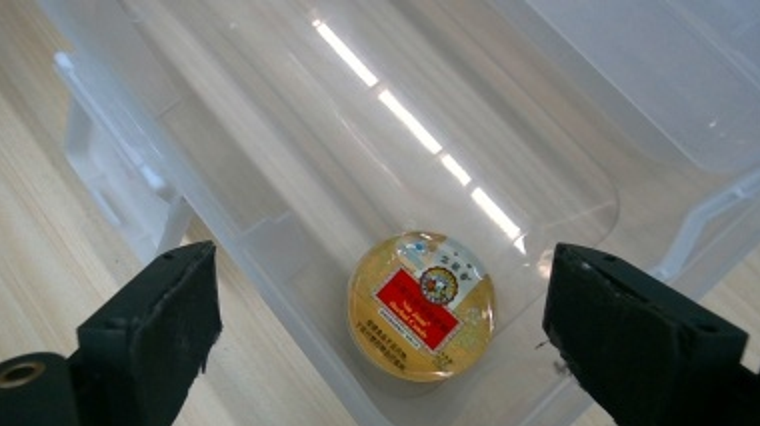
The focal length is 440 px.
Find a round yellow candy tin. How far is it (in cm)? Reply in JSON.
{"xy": [423, 289], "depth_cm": 20.1}
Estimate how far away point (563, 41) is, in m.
0.263
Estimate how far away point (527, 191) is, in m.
0.241
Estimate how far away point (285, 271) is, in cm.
23.0
